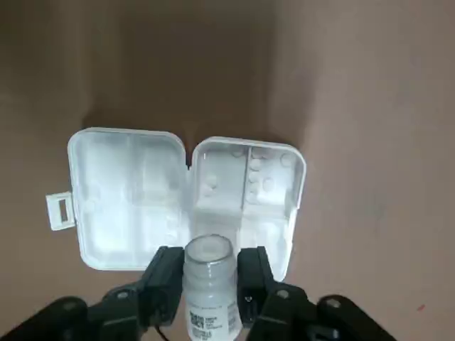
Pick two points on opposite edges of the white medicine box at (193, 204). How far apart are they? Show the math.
Physical size ≈ 16.0 cm
Opposite edges: (51, 195), (297, 212)
Size in pixels = √((297 - 51)² + (212 - 195)²) = 247 px
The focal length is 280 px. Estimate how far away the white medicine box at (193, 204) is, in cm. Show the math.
Distance = focal length · physical size / size in pixels = 280 · 16.0 / 247 = 18.1 cm
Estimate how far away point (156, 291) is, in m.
0.11
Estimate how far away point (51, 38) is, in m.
0.17
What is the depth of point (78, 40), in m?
0.17
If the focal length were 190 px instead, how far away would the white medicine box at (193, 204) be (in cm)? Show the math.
Distance = focal length · physical size / size in pixels = 190 · 16.0 / 247 = 12.3 cm
